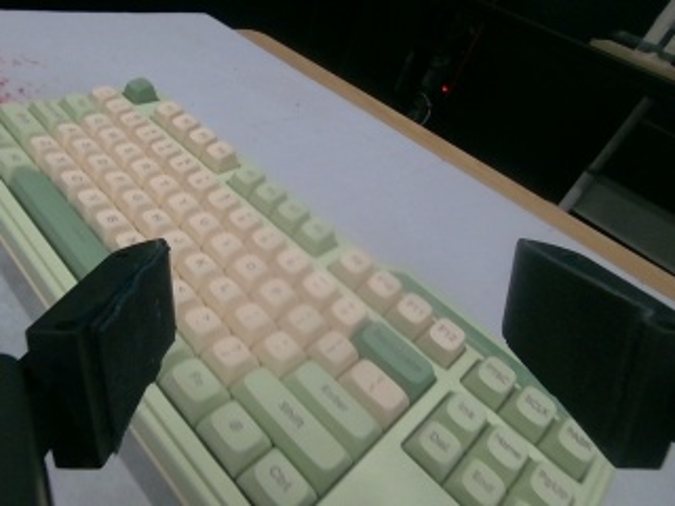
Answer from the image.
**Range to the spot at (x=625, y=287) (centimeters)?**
7.9 cm

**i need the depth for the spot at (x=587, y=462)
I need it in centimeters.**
18.7 cm

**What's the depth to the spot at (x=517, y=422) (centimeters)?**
19.6 cm

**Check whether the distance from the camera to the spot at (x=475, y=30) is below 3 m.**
yes

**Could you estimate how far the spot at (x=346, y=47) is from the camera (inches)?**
74.0 in

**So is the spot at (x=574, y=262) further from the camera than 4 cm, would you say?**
yes

